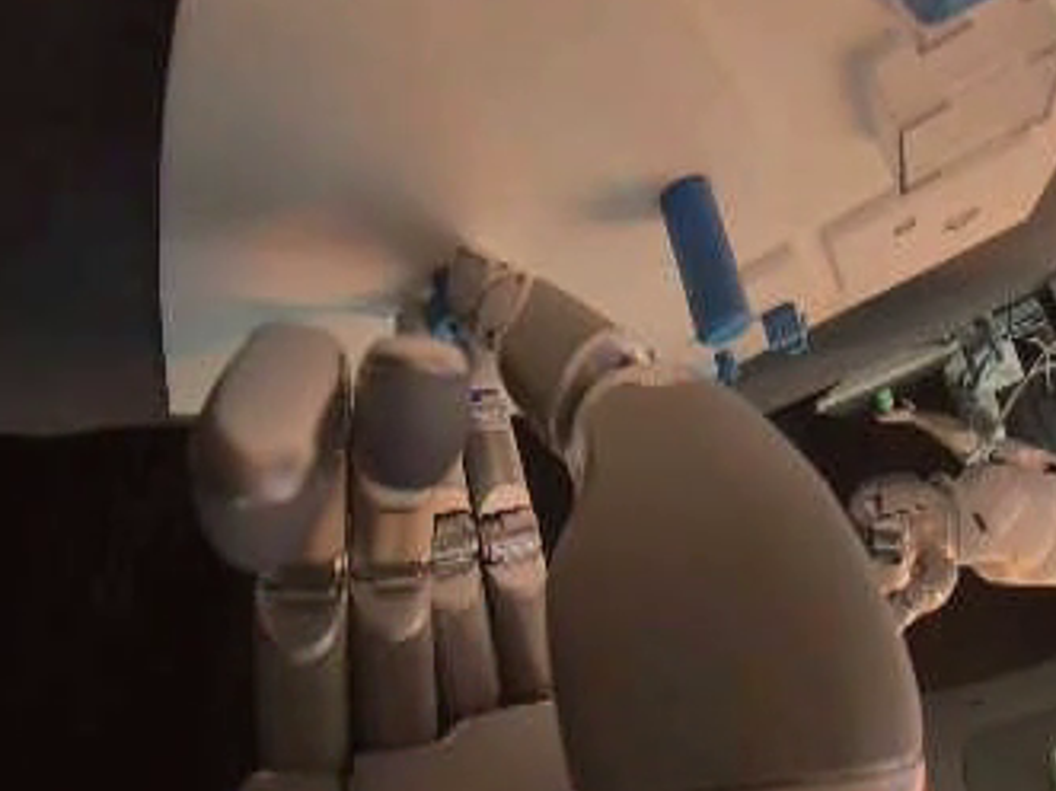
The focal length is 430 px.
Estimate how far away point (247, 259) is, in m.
0.088
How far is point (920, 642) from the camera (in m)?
2.197
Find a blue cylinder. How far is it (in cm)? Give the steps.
Location: (719, 307)
Opposite edges: (683, 181), (728, 344)
Apparent size = √((728 - 683)² + (344 - 181)²) = 169 px
Real size ≈ 4.0 cm
Depth = focal length × real size / apparent size = 430 × 4.0 / 169 = 10.2 cm
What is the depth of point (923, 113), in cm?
8.5
